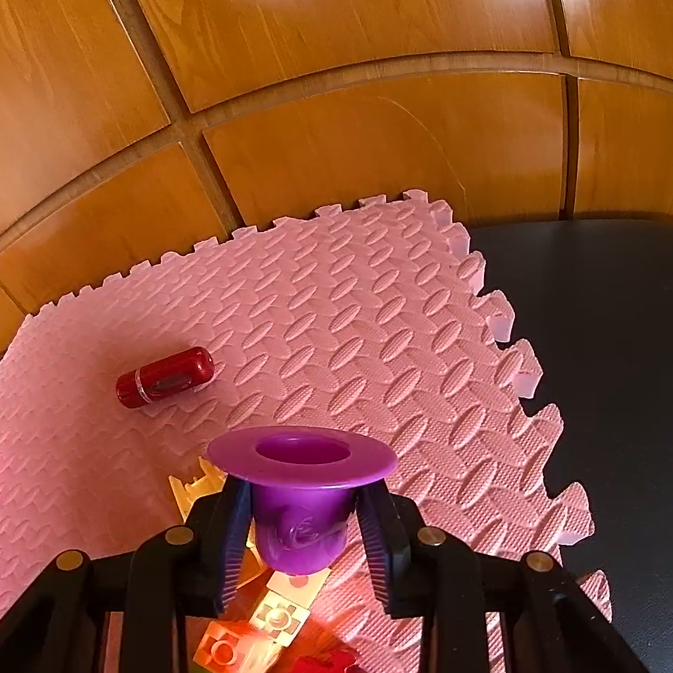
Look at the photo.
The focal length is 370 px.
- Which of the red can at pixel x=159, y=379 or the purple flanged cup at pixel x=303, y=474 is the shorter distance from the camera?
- the purple flanged cup
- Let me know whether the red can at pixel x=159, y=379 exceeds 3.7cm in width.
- no
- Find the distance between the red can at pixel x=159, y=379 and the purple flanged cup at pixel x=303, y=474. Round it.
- My estimate is 17cm.
